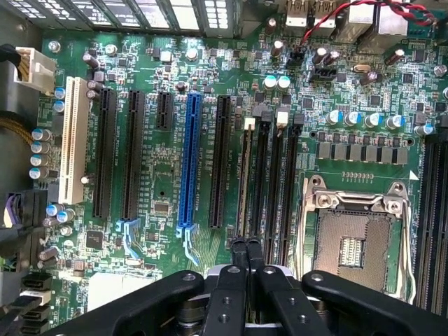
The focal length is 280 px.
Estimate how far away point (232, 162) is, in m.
0.19
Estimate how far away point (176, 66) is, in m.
0.19
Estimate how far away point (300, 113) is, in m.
0.19
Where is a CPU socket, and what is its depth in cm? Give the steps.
Pixel: (353, 241)
Edges: (298, 233), (410, 241)
Apparent size = √((410 - 298)² + (241 - 233)²) = 112 px
True size ≈ 7.4 cm
Distance = focal length · true size / apparent size = 280 · 7.4 / 112 = 18.5 cm
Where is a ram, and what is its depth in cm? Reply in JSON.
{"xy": [243, 183], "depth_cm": 19.0}
